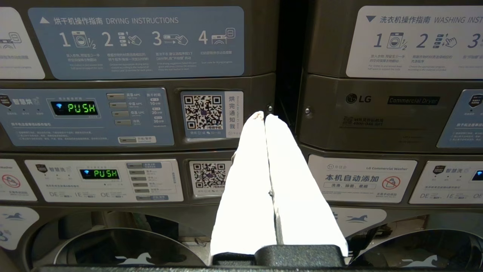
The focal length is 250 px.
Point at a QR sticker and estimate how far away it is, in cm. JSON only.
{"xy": [203, 106], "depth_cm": 40.8}
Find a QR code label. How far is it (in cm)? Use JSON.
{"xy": [208, 171], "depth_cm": 47.7}
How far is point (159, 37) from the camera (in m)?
0.345
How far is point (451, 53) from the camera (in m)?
0.345
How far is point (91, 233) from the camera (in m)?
0.597
